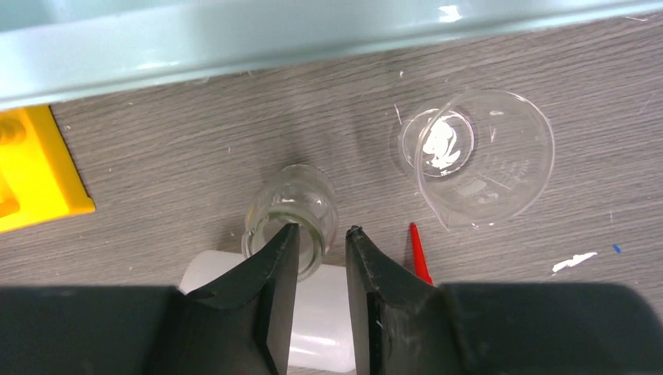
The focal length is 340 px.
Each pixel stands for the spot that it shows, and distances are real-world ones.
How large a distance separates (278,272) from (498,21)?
7.6cm

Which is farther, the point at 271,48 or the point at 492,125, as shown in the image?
the point at 492,125

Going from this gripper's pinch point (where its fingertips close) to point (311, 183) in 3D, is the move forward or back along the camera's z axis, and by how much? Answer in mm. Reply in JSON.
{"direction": "forward", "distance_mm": 39}

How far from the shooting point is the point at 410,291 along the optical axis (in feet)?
0.250

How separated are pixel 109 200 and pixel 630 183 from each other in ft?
1.086

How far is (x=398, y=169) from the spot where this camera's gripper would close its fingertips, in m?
0.082

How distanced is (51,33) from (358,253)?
0.090m

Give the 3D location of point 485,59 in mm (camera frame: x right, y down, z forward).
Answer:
(91, -76, 192)

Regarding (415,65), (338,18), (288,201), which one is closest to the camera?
(338,18)

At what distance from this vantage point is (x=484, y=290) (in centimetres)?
3.4

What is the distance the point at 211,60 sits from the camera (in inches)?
2.53

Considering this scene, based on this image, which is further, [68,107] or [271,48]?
[68,107]

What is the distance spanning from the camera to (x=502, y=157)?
205mm

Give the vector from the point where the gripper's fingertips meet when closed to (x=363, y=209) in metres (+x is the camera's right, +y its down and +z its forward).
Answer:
(0.026, -0.007, 0.067)

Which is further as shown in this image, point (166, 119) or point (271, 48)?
point (166, 119)

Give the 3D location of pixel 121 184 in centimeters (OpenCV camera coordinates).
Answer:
(-13.3, -0.5, 21.8)

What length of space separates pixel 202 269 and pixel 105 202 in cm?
9.3

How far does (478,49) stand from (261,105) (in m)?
0.129

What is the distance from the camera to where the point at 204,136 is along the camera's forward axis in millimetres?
209

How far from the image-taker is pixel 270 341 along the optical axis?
78mm

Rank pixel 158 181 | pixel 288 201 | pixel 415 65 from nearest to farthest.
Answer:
pixel 288 201 → pixel 415 65 → pixel 158 181

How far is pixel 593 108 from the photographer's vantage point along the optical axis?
197 mm

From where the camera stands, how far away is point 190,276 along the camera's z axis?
18.2 centimetres

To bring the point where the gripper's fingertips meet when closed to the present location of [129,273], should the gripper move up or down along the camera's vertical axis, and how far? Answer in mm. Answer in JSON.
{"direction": "down", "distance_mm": 38}

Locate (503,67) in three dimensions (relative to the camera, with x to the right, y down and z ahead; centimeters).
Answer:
(10.2, -7.2, 19.3)

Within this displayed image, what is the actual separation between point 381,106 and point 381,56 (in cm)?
2.8

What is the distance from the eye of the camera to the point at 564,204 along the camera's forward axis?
0.691ft
